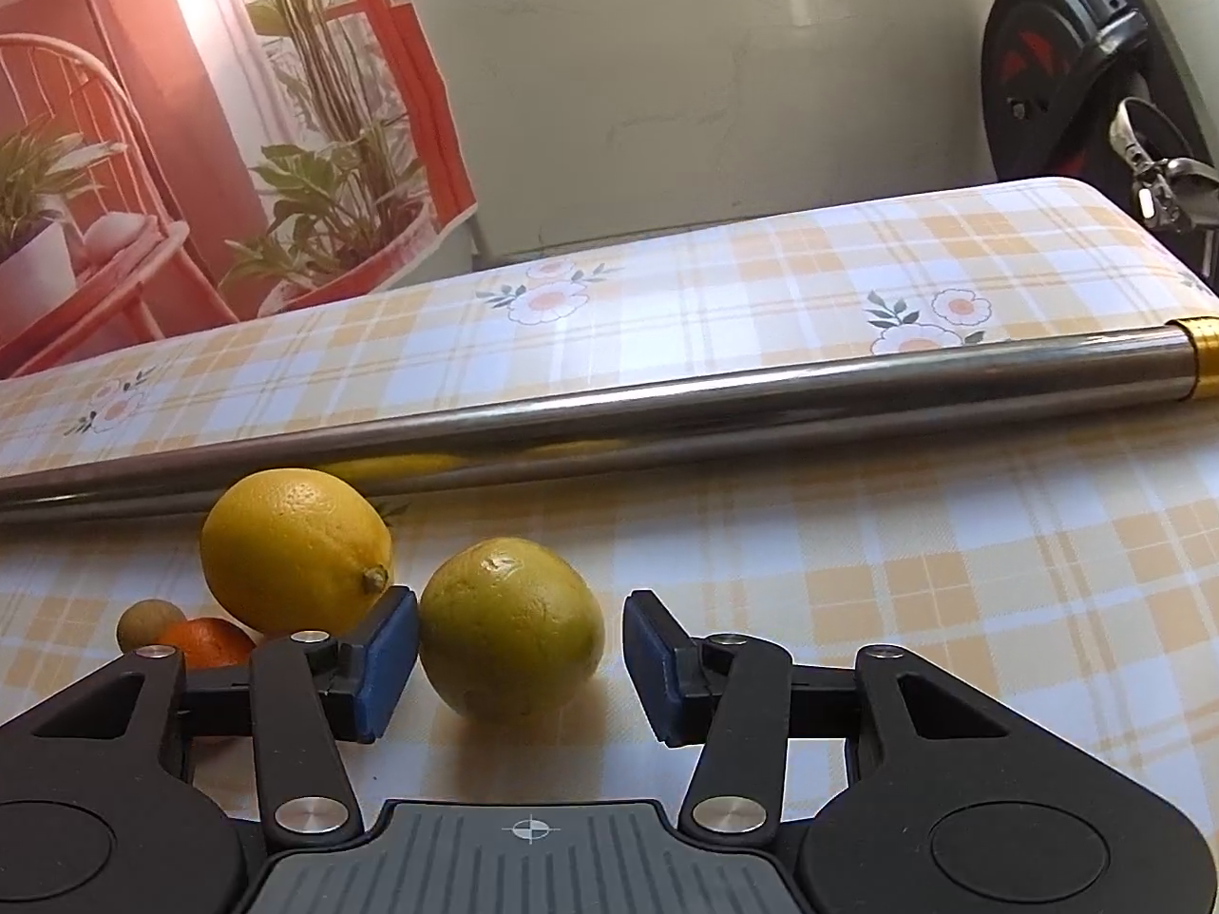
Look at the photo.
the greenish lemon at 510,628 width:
3.8cm
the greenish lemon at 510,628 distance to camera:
13.5cm
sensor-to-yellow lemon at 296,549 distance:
18.9cm
